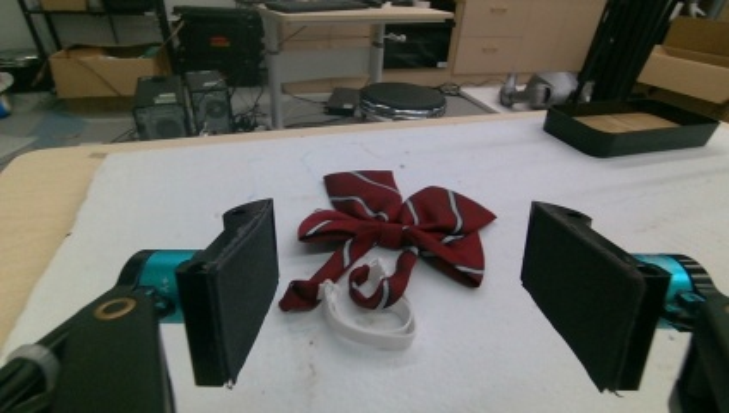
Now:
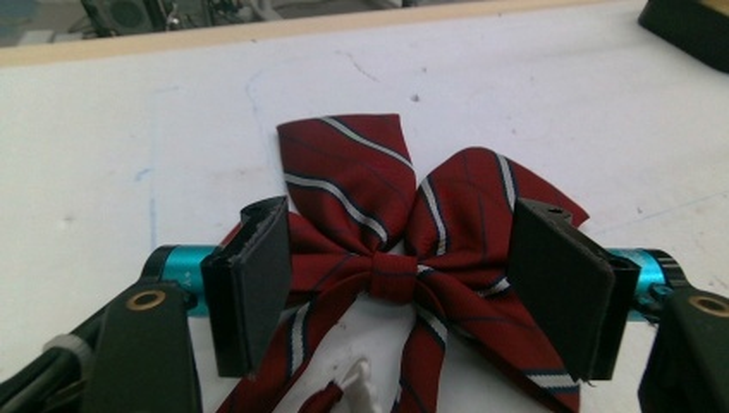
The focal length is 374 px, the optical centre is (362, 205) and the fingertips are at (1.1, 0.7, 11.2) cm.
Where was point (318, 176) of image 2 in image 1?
[350, 195]
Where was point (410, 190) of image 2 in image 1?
[399, 202]
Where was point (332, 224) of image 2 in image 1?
[359, 213]
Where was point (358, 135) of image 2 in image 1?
[369, 179]
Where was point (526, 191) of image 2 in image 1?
[463, 205]
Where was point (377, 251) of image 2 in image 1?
[383, 222]
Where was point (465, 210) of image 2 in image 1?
[428, 210]
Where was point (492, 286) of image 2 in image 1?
[442, 239]
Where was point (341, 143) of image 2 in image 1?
[361, 183]
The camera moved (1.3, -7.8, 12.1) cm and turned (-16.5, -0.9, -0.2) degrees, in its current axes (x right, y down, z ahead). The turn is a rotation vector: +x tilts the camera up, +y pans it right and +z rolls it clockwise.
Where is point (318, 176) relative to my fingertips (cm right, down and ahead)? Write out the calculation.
Same point in image 1: (350, 195)
Lens distortion: small
With the camera's turn undone = (350, 195) rotated by (16.5, 0.9, 0.2) degrees = (356, 83)
Parallax in y = 83 - 176 = -93 px
Pixels from centre = 83 - 205 = -122 px
Depth = (focal length × move down - pixels from centre × move ahead) / parallax = (374 × (-7.8) - (-122) × 12.1) / (-93) = (-2917.2 - (-1476.2)) / (-93) = -1441 / (-93) = 15.5 cm
Right of the camera = (x - centre x) × depth / focal length = (318 - 362) × 15.5 / 374 = -1.8 cm
Down from the camera = (y - centre y) × depth / focal length = (176 - 205) × 15.5 / 374 = -1.2 cm
From the fingertips = (right, down, depth) - fingertips = (-1.8, -1.2, 15.5) - (1.1, 0.7, 11.2) = (-2.9, -1.9, 4.3) cm
Between the fingers? no
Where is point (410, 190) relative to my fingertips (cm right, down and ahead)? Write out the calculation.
Same point in image 1: (399, 202)
Lens distortion: small
With the camera's turn undone = (399, 202) rotated by (16.5, 0.9, 0.2) degrees = (407, 91)
Parallax in y = 91 - 190 = -99 px
Pixels from centre = 91 - 205 = -114 px
Depth = (focal length × move down - pixels from centre × move ahead) / parallax = (374 × (-7.8) - (-114) × 12.1) / (-99) = (-2917.2 - (-1379.4)) / (-99) = -1537.8 / (-99) = 15.5 cm
Right of the camera = (x - centre x) × depth / focal length = (410 - 362) × 15.5 / 374 = 2.0 cm
Down from the camera = (y - centre y) × depth / focal length = (190 - 205) × 15.5 / 374 = -0.6 cm
From the fingertips = (right, down, depth) - fingertips = (2.0, -0.6, 15.5) - (1.1, 0.7, 11.2) = (0.9, -1.3, 4.3) cm
Between the fingers? no
